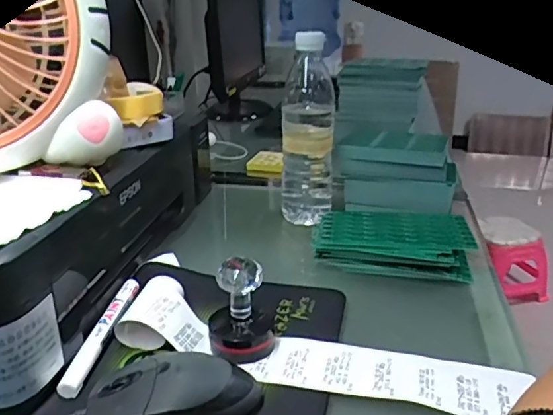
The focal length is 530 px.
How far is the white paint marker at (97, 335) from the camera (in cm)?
43.8
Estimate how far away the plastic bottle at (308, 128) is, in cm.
62.2
